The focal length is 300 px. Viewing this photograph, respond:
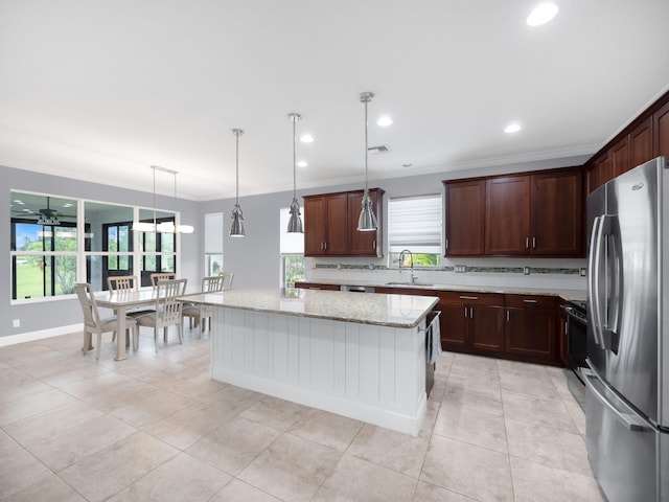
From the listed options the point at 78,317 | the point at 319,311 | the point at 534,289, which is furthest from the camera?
the point at 78,317

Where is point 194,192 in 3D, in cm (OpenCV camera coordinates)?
(-317, -132, 686)

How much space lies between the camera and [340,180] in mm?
5480

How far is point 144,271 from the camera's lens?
6355 millimetres

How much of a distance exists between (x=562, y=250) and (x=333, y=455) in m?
3.61

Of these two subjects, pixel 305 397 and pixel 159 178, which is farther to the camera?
pixel 159 178

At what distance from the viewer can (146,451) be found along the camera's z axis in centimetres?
208

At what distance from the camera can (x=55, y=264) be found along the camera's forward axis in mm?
5016

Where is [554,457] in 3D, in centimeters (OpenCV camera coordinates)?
(148, 139, 203)

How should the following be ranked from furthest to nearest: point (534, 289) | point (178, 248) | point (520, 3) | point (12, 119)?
point (178, 248) → point (534, 289) → point (12, 119) → point (520, 3)

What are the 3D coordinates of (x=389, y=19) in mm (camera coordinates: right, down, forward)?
(322, -1358, 1770)

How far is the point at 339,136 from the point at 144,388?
3409 mm

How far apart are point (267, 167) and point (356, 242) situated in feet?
6.24

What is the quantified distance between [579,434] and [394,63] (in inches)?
121

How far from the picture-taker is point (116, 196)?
5.82 metres

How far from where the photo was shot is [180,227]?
16.7 ft

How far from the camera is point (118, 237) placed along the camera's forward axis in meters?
5.93

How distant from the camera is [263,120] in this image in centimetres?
313

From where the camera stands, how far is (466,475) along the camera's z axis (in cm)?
186

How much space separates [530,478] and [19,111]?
5.18 meters

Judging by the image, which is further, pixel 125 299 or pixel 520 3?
pixel 125 299

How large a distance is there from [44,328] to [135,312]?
5.69 feet
